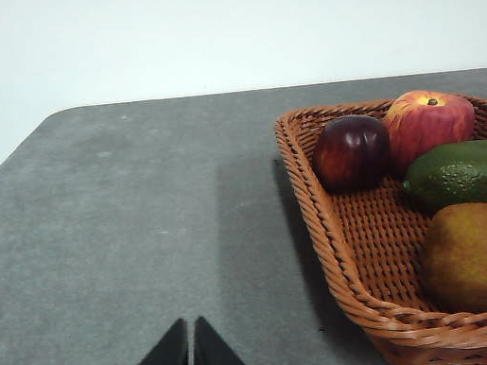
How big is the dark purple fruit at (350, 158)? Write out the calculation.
Actual size ≈ 6.2 cm
Endpoints: (350, 115), (350, 191)
Apparent size = 191 - 115 = 76 px
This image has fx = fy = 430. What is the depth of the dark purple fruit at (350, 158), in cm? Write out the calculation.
Distance = focal length · actual size / apparent size = 430 · 6.2 / 76 = 35.1 cm
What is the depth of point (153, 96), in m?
0.70
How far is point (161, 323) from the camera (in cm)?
28.2
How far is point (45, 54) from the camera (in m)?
0.68
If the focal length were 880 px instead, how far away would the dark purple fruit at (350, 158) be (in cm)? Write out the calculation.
Distance = focal length · actual size / apparent size = 880 · 6.2 / 76 = 71.8 cm
